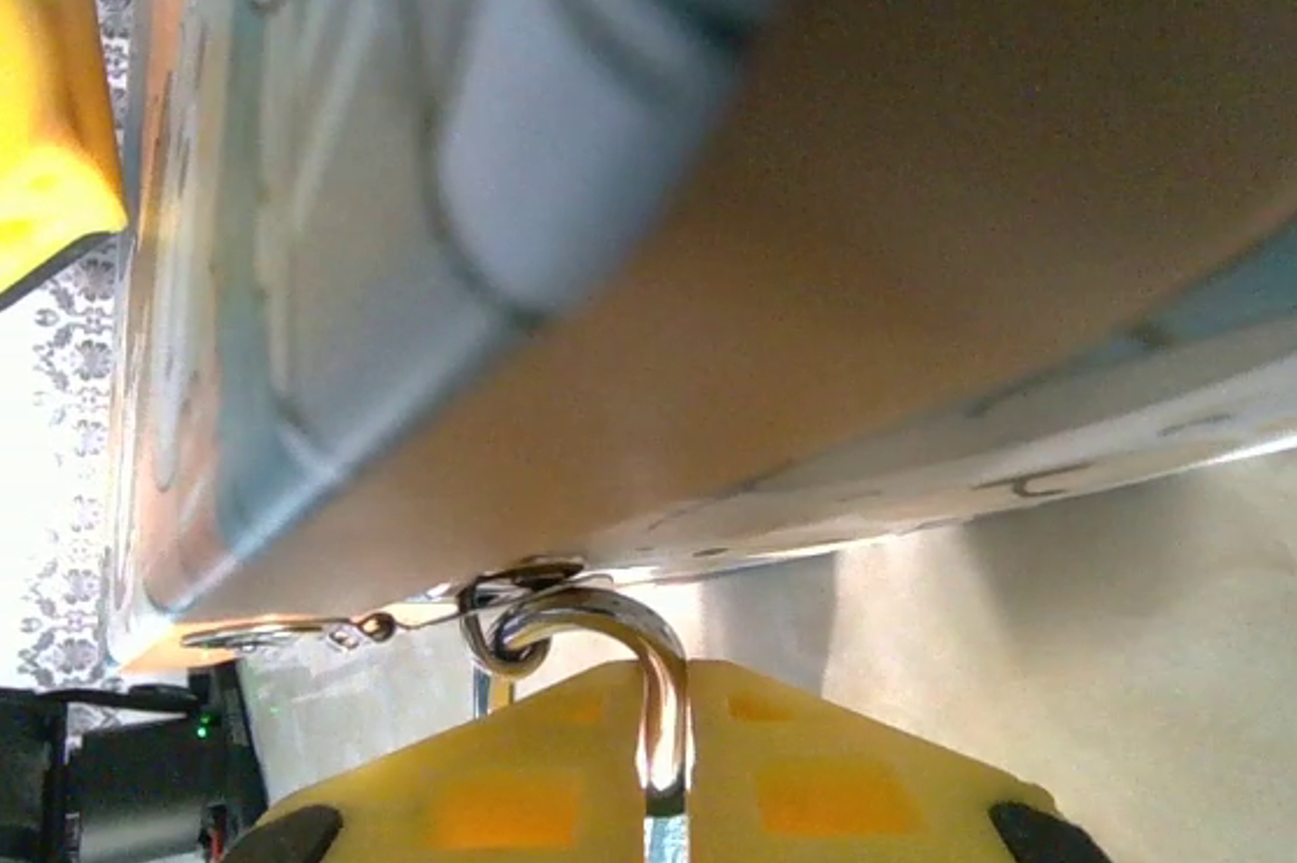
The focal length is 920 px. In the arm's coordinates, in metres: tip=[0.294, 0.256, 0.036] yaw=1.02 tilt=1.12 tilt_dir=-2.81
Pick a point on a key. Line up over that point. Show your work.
Key: pixel (663, 698)
Where the gripper would land: (857, 681)
Offset right in the picture: about 0.006 m (measured in the arm's xy plane; from this camera angle, the point appears left of the landing spot)
Offset up in the picture: about 0.003 m
Picture right, in the arm's axes = (cos(yaw), sin(yaw)) = (cos(1.02), sin(1.02)) = (0.523, 0.852)
Picture up, in the arm's axes = (-sin(yaw), cos(yaw)) = (-0.852, 0.523)
Move = offset right * picture right + offset up * picture up = 0.006 * (0.523, 0.852) + 0.003 * (-0.852, 0.523) = (0.001, 0.007) m
Goal = tip + move = (0.294, 0.256) + (0.001, 0.007) = (0.295, 0.263) m
Length of the move = sqrt(0.001^2 + 0.007^2) = 0.007 m
Lined up to begin with (within 0.02 m)? 0.007 < 0.02, so yes
